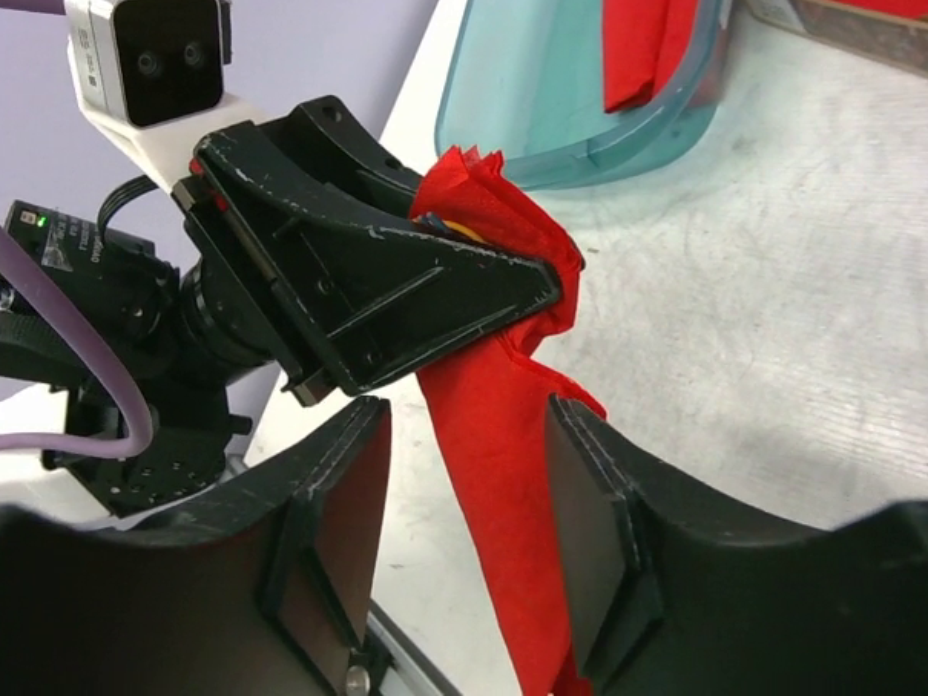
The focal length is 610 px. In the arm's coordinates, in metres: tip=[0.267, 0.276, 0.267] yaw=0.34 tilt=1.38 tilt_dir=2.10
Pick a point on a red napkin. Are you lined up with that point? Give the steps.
Red napkin: pixel (487, 393)
Where the gripper would land if it went straight down: (800, 512)
Gap right in the picture: about -0.023 m
Gap up in the picture: about 0.017 m
Picture right, in the arm's axes = (cos(yaw), sin(yaw)) = (cos(0.34), sin(0.34)) = (0.943, 0.333)
Picture up, in the arm's axes = (-sin(yaw), cos(yaw)) = (-0.333, 0.943)
Move = gap right * picture right + gap up * picture up = -0.023 * (0.943, 0.333) + 0.017 * (-0.333, 0.943) = (-0.027, 0.008) m
Goal = tip + move = (0.267, 0.276) + (-0.027, 0.008) = (0.240, 0.284) m
Length of the move = sqrt((-0.027)^2 + 0.008^2) = 0.028 m
Lined up (within 0.02 m)? 0.028 >= 0.02, so no
